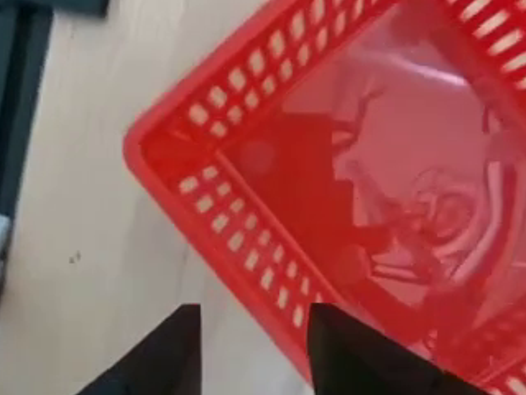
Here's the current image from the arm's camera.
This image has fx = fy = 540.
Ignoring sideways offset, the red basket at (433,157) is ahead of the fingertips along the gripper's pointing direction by 8.8 centimetres.
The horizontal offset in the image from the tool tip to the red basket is 6.9 centimetres right.
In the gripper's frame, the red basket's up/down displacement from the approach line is 1.6 centimetres up.
